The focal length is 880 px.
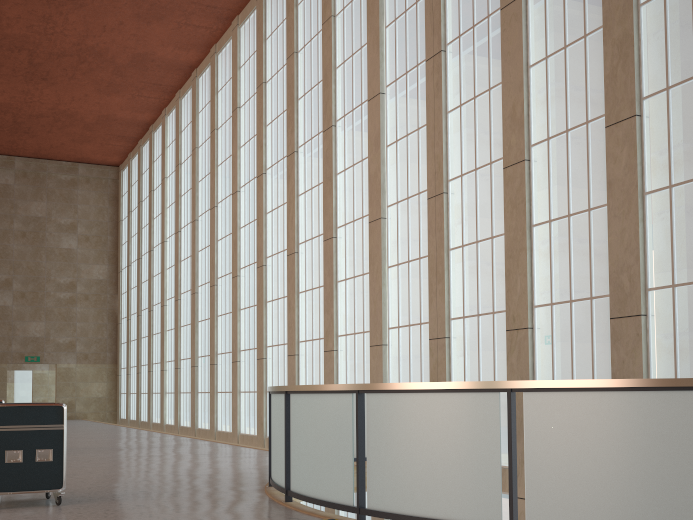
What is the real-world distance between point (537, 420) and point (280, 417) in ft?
18.4

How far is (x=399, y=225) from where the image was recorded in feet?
78.2

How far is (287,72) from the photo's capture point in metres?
32.0

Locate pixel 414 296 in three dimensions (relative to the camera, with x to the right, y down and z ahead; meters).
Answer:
(1.76, 0.95, 22.83)

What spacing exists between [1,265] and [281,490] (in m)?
49.9

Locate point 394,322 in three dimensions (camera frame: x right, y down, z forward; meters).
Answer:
(1.29, 1.69, 23.76)

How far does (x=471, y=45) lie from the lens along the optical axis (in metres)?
21.1

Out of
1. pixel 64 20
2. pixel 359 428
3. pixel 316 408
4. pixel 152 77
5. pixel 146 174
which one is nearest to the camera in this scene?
pixel 359 428

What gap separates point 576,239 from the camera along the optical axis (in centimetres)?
1704

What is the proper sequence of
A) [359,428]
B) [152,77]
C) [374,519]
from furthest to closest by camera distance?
[152,77]
[374,519]
[359,428]

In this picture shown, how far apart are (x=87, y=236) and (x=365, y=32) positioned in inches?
1544

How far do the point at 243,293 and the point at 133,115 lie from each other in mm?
19504

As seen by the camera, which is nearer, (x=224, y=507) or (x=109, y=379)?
(x=224, y=507)

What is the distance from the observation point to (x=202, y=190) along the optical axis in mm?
42465

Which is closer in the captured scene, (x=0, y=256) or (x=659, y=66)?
(x=659, y=66)

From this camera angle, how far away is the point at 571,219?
17.2 meters

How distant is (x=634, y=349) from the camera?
1514 cm

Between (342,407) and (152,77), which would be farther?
(152,77)

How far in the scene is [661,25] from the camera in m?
15.4

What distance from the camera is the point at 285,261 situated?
3172cm

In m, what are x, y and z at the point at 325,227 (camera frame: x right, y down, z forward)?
(-0.66, -1.01, 28.13)

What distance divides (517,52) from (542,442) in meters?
11.9

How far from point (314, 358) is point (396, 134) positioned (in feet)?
27.4
